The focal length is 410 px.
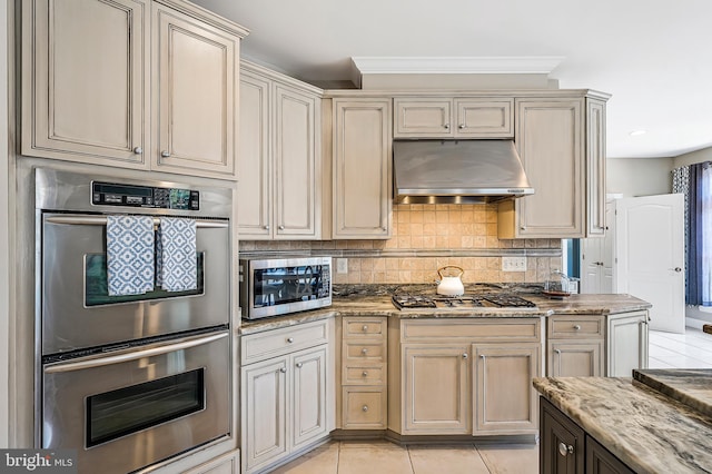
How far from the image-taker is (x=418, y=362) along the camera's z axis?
8.61ft

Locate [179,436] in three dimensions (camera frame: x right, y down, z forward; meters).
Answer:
(-0.81, 0.91, 1.89)

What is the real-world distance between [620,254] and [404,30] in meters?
5.39

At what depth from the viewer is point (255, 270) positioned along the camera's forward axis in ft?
7.64

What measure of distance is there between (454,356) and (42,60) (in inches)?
98.6

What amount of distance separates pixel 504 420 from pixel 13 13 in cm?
312

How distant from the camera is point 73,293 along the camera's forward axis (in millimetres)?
1553

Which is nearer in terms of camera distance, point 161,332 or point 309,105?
point 161,332

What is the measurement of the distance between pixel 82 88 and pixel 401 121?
1997 millimetres

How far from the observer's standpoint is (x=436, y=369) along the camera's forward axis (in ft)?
8.60

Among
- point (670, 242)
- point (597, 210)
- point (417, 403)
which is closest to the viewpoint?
point (417, 403)

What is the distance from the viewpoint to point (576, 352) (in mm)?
2727

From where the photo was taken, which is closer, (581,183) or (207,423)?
(207,423)

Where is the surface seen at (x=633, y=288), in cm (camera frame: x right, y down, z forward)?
(416, 77, 620)

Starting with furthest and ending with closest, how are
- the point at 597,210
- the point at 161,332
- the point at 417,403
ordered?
the point at 597,210, the point at 417,403, the point at 161,332

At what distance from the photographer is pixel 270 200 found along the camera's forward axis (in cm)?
267

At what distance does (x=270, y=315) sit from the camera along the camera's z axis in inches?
94.3

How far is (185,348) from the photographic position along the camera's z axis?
6.19 ft

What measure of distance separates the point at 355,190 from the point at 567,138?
1613 mm

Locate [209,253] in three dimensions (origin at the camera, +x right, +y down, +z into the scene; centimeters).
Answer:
(-70, 8, 199)

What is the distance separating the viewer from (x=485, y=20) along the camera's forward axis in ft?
8.32

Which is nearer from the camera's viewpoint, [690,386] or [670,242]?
[690,386]

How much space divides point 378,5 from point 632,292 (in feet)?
19.6
